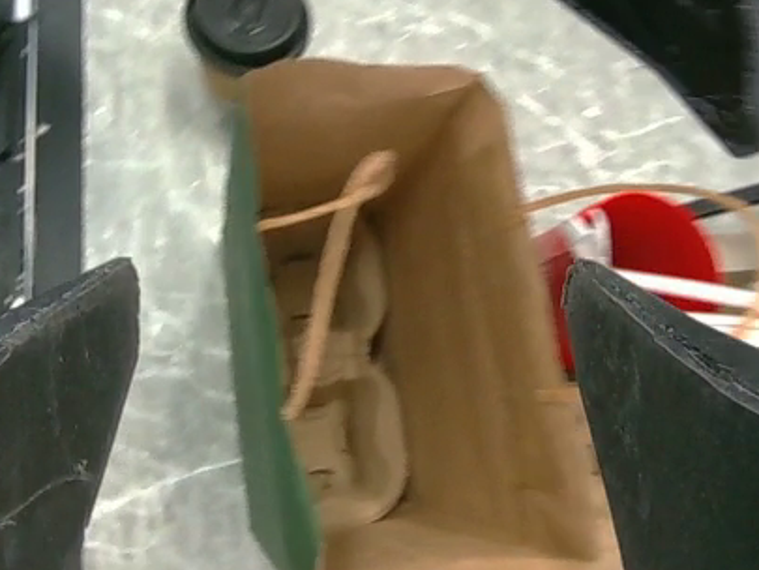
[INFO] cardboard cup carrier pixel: (347, 396)
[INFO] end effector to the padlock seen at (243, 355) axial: No padlock visible.
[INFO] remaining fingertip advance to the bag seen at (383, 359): 0.158 metres.
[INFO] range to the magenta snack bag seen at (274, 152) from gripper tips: Magenta snack bag not found.
